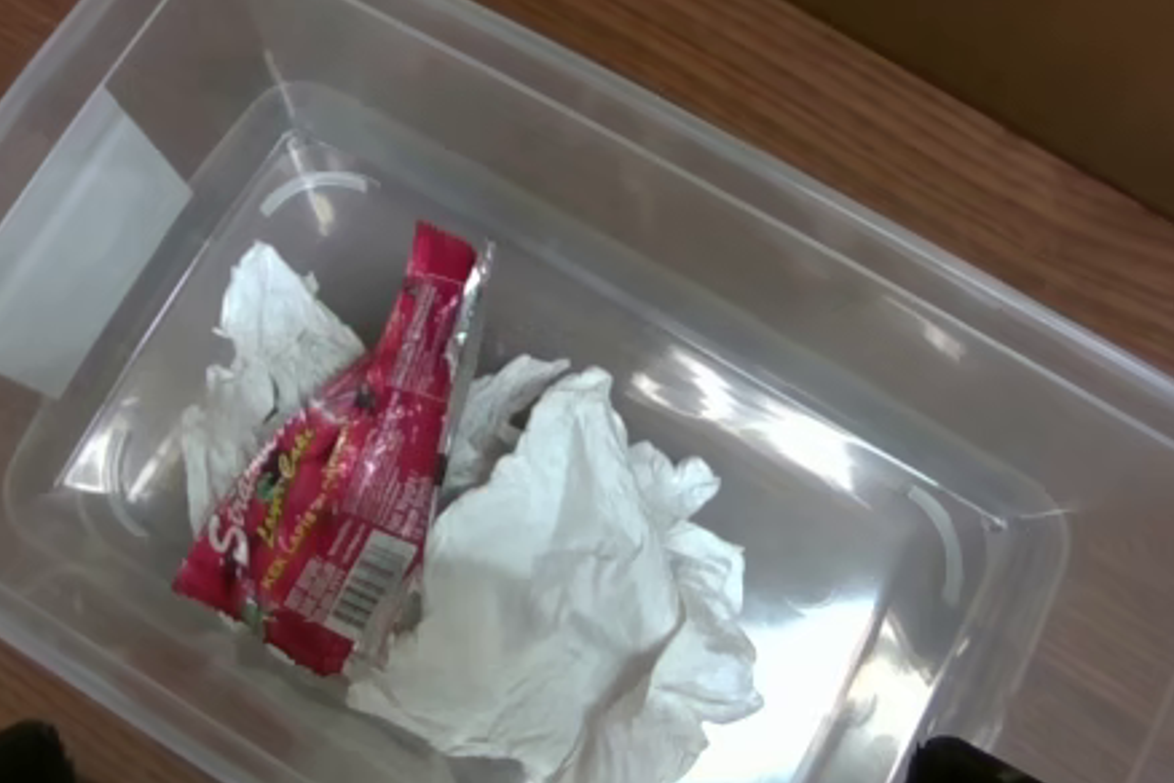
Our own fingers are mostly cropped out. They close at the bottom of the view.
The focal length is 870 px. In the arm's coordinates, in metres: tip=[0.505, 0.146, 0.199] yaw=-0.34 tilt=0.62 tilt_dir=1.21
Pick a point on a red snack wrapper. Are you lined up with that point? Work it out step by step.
Red snack wrapper: pixel (306, 556)
Where the gripper would land if it went straight down: (478, 669)
Error right in the image ~ -0.052 m
Error up in the image ~ 0.034 m
Image right, in the arm's axes = (cos(yaw), sin(yaw)) = (cos(-0.34), sin(-0.34)) = (0.943, -0.333)
Image up, in the arm's axes = (-sin(yaw), cos(yaw)) = (0.333, 0.943)
Move = error right * image right + error up * image up = -0.052 * (0.943, -0.333) + 0.034 * (0.333, 0.943) = (-0.038, 0.049) m
Goal = tip + move = (0.505, 0.146) + (-0.038, 0.049) = (0.467, 0.195) m
Length of the move = sqrt((-0.038)**2 + 0.049**2) = 0.062 m
Lined up (within 0.02 m)? 0.062 >= 0.02, so no
